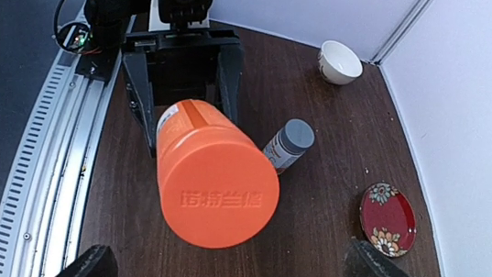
Q1. Width of the grey cap at (297,136) greater than 7 cm? Yes or no?
A1. no

Q2. Does the orange bottle at (217,182) or the grey cap at (297,136) sit farther from the camera?
A2. the grey cap

